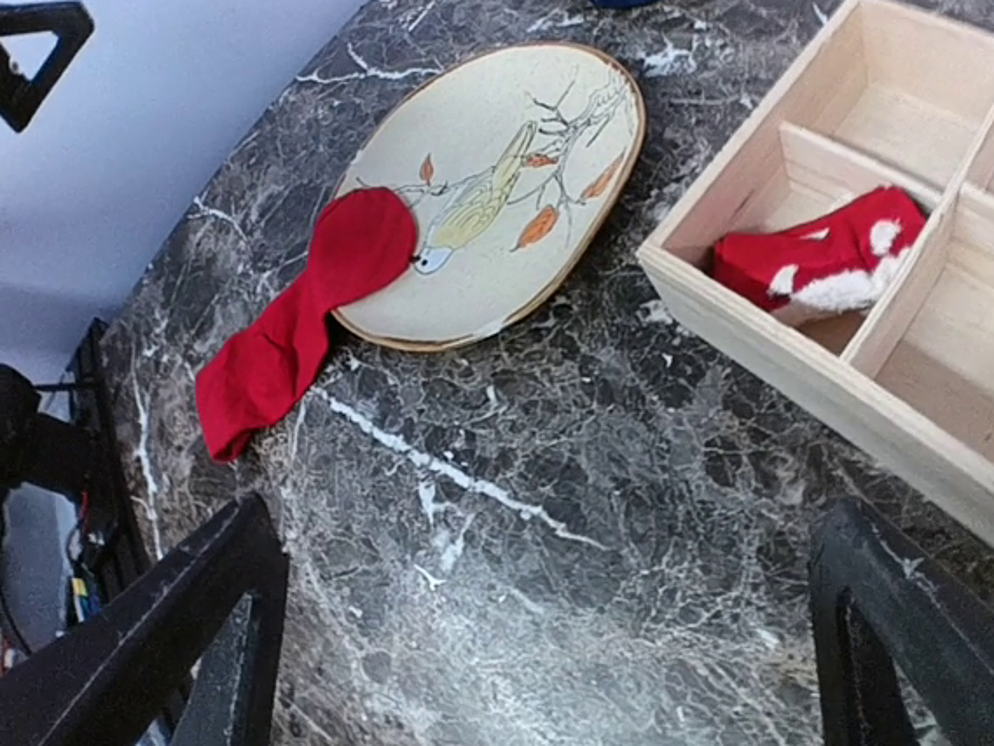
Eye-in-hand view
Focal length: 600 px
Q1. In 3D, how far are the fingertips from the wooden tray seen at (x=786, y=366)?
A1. 12.3 cm

